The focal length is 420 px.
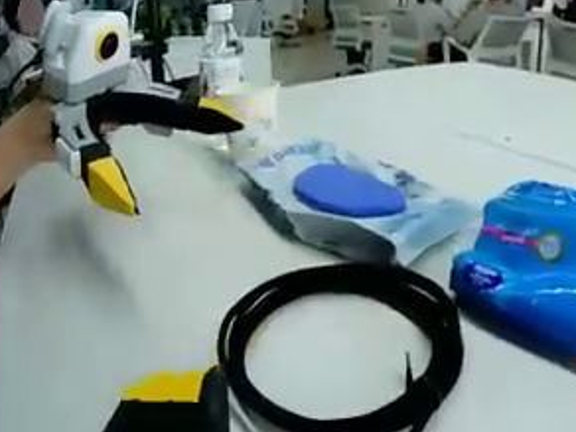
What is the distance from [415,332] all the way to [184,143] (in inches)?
18.09

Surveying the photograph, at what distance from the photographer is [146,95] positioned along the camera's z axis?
1.128 ft

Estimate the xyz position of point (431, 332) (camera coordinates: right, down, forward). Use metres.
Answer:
(0.072, 0.062, 0.205)

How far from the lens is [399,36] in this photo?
128.92 inches

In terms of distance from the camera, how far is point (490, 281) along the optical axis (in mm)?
204

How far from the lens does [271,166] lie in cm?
40.2

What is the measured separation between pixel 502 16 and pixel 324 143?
2.503 meters

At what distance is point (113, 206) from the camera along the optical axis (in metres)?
0.264

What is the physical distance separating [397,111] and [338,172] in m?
0.294

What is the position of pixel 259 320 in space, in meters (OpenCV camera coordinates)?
(-0.019, 0.060, 0.241)

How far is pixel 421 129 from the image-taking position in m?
0.527

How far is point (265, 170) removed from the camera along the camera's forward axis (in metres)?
0.397

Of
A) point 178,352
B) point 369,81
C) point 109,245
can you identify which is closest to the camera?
point 178,352

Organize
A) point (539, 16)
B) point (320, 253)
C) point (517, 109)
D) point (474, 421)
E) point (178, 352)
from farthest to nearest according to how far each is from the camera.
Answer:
1. point (539, 16)
2. point (517, 109)
3. point (320, 253)
4. point (178, 352)
5. point (474, 421)

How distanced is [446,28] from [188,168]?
305.5 centimetres

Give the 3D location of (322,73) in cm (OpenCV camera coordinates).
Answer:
(32.9, -158.3, 453.1)

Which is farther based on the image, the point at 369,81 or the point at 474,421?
the point at 369,81

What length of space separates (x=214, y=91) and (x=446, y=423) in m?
0.433

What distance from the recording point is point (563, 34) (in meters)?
2.113

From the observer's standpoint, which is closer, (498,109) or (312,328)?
(312,328)

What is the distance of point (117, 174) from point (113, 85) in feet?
0.356

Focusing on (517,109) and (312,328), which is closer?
(312,328)

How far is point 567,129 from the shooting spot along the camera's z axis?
48.4 centimetres
